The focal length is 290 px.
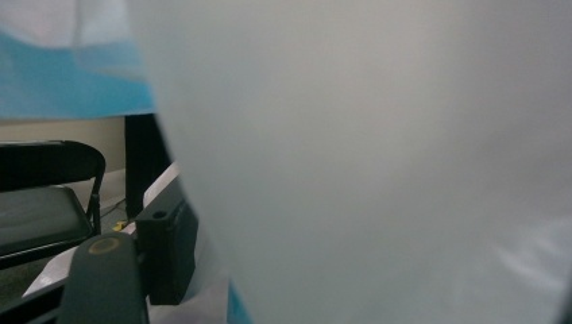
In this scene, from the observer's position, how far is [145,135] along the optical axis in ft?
4.772

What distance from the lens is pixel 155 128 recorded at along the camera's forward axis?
1463 mm

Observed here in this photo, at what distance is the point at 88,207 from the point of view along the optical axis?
105.9 centimetres

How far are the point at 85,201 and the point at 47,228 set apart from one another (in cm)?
21.6

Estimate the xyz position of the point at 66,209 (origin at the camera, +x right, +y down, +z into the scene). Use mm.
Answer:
(-799, 178, 1061)

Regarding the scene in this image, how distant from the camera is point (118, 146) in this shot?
1.671 m

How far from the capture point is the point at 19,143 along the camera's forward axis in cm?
74.4

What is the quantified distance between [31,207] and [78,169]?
32.7 cm

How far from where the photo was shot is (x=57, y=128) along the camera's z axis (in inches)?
54.79

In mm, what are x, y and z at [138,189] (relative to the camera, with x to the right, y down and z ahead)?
(-773, 149, 1537)

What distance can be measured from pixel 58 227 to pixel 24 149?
34.2cm

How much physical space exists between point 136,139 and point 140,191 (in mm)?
285

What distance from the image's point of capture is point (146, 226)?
7.4 centimetres

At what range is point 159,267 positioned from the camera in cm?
7.7

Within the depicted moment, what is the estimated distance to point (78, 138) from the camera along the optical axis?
148.6cm

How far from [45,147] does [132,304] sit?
95.9 cm

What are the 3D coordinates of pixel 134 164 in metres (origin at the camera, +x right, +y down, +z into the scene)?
(-0.766, 0.013, 1.481)
